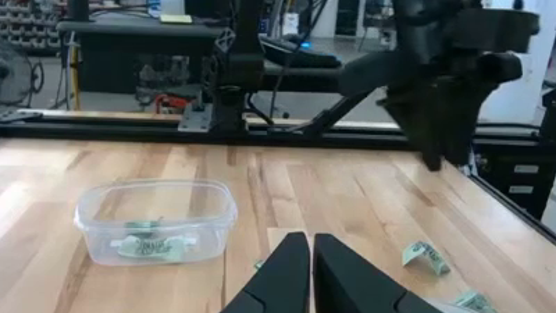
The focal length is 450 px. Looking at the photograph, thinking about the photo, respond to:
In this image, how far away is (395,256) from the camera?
0.441m

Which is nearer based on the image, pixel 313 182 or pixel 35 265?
pixel 35 265

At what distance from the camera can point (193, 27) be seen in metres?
1.009

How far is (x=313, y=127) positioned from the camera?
74.3 centimetres

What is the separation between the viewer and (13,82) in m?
3.086

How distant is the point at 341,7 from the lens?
11.603 feet

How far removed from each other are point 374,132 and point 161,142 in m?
0.352

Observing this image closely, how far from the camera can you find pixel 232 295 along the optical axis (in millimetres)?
354

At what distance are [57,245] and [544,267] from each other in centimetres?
46.0

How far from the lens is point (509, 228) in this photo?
1.681 feet

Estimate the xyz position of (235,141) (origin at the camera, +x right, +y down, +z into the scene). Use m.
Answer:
(-0.068, -0.024, 0.715)

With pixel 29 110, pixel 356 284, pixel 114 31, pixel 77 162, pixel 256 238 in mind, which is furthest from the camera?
pixel 114 31

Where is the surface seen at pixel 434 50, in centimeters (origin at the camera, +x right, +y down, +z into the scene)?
(12.4, -8.3, 36.1)

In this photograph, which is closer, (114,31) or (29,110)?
(29,110)

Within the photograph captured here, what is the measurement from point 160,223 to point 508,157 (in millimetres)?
643

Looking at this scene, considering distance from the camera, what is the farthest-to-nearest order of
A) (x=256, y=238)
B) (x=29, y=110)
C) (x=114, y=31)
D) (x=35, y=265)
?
(x=114, y=31), (x=29, y=110), (x=256, y=238), (x=35, y=265)

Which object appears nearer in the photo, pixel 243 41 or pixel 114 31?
pixel 243 41

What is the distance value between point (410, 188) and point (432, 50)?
27.0 cm

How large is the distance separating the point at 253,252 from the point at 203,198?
0.353ft

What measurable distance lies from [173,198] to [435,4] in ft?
1.059

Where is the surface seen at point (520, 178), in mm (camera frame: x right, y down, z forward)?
(441, 41, 820)

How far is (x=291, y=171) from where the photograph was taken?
615 mm

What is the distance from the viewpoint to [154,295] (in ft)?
1.108
